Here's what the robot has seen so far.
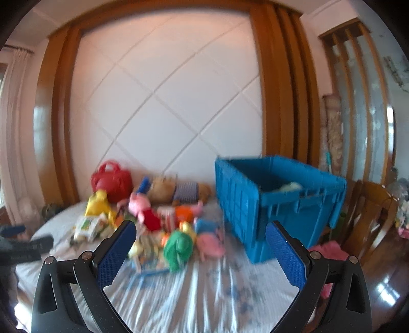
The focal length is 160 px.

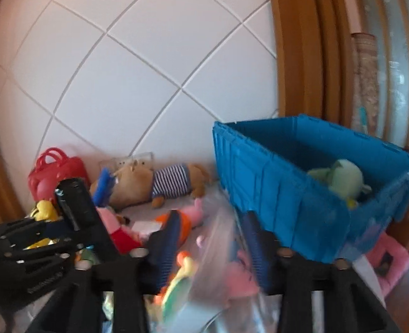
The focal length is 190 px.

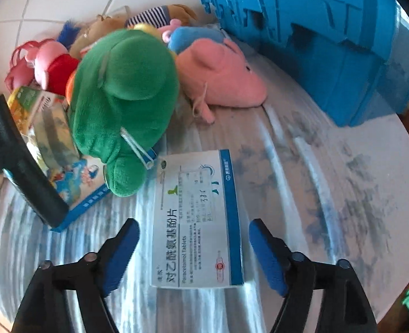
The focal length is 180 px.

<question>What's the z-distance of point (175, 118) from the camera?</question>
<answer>Approximately 8.3 in.</answer>
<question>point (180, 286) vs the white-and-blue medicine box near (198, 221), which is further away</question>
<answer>The white-and-blue medicine box near (198, 221).</answer>
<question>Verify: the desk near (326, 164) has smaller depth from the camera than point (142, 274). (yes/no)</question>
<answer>No.</answer>
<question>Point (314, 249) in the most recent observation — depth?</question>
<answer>Approximately 4.5 in.</answer>
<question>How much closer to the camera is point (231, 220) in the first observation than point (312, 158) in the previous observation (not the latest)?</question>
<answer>4.9 in.</answer>
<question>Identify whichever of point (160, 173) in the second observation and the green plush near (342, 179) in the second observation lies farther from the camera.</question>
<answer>Point (160, 173) in the second observation.</answer>
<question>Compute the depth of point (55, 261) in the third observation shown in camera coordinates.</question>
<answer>Approximately 5.2 in.</answer>
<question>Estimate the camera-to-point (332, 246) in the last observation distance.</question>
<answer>Approximately 4.4 in.</answer>
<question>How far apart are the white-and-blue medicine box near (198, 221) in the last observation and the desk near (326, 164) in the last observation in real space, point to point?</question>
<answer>Approximately 5.7 in.</answer>
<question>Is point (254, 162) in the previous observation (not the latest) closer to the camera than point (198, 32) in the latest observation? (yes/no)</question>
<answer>No.</answer>
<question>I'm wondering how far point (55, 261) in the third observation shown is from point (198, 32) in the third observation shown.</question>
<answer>Approximately 14.3 in.</answer>
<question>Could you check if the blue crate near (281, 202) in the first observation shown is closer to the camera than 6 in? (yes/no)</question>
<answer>No.</answer>
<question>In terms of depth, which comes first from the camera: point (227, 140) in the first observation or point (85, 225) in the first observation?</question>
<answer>Point (85, 225) in the first observation.</answer>
